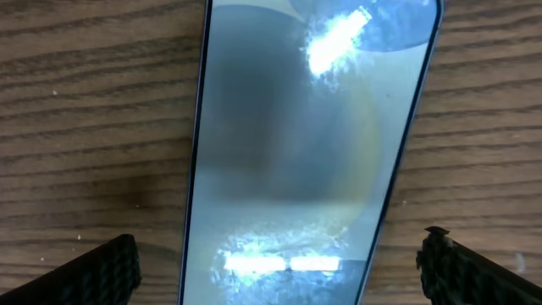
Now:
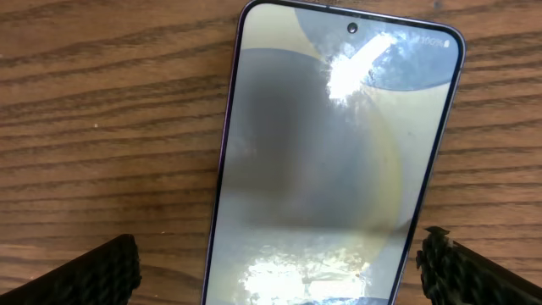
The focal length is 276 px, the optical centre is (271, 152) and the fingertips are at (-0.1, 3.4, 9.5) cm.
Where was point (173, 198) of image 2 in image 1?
[146, 170]
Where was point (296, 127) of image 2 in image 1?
[274, 91]
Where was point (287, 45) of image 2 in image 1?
[263, 2]
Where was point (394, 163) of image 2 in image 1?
[371, 127]
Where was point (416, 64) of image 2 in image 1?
[395, 23]
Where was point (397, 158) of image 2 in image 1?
[375, 121]
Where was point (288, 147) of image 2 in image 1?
[265, 113]
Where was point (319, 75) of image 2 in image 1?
[297, 35]
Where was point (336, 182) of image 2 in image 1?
[314, 150]
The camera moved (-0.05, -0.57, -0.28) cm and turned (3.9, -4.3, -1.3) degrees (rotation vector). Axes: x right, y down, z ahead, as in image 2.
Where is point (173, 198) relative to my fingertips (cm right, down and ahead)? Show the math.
In image 1: (146, 170)
Lens distortion: small
Corrected for the turn = (146, 170) rotated by (-3.9, 4.3, 1.3) degrees = (169, 186)
Parallax in y = 186 - 198 = -12 px
Pixels from centre = 186 - 152 = 34 px
Depth = (focal length * move down - pixels from centre * move ahead) / parallax = (276 * (-0.57) - 34 * (-0.28)) / (-12) = (-157.32 - (-9.52)) / (-12) = -147.8 / (-12) = 12.3 cm
Right of the camera = (x - centre x) * depth / focal length = (173 - 271) * 12.3 / 276 = -4.4 cm
Down from the camera = (y - centre y) * depth / focal length = (198 - 152) * 12.3 / 276 = 2.1 cm
From the fingertips = (right, down, depth) - fingertips = (-4.4, 2.1, 12.3) - (-0.1, 3.4, 9.5) = (-4.3, -1.3, 2.8) cm
Is that point where the fingertips would close? no
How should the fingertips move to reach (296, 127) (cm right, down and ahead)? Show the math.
In image 1: (274, 91)
Lens distortion: small
Corrected for the turn = (274, 91) rotated by (-3.9, 4.3, 1.3) degrees = (296, 111)
Parallax in y = 111 - 127 = -16 px
Pixels from centre = 111 - 152 = -41 px
Depth = (focal length * move down - pixels from centre * move ahead) / parallax = (276 * (-0.57) - (-41) * (-0.28)) / (-16) = (-157.32 - 11.48) / (-16) = -168.8 / (-16) = 10.6 cm
Right of the camera = (x - centre x) * depth / focal length = (296 - 271) * 10.6 / 276 = 1.0 cm
Down from the camera = (y - centre y) * depth / focal length = (127 - 152) * 10.6 / 276 = -1.0 cm
From the fingertips = (right, down, depth) - fingertips = (1.0, -1.0, 10.6) - (-0.1, 3.4, 9.5) = (1.1, -4.4, 1.1) cm
Is that point where the fingertips would close? no
